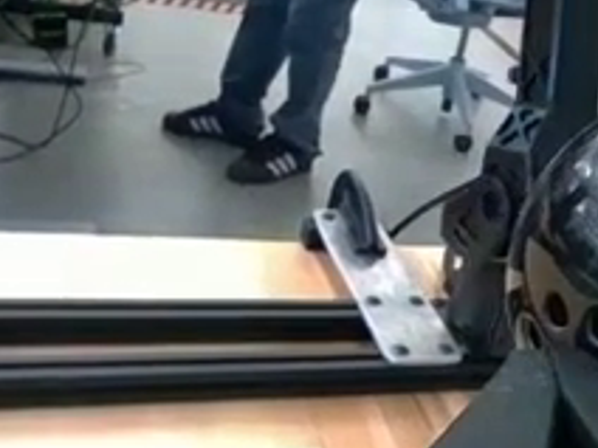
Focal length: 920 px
depth at the spot at pixel 297,409 = 0.5 meters
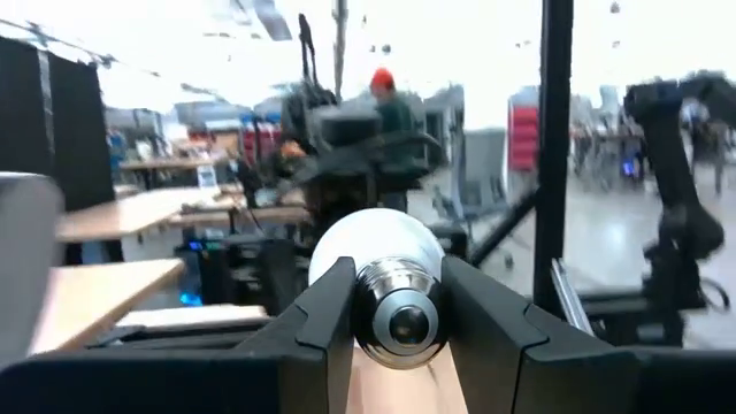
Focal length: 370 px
depth at the spot at pixel 192,102 = 4.7 meters
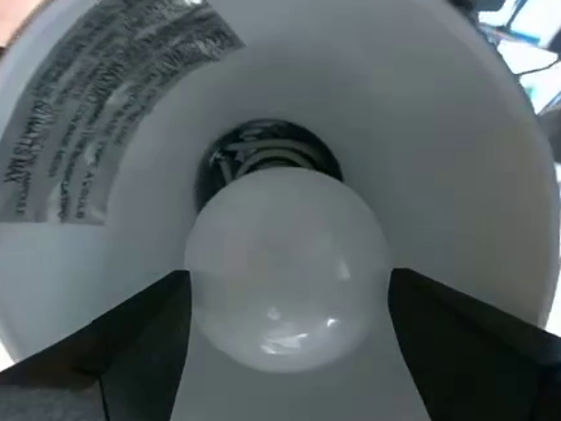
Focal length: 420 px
depth at the spot at pixel 331,213 = 0.1 meters
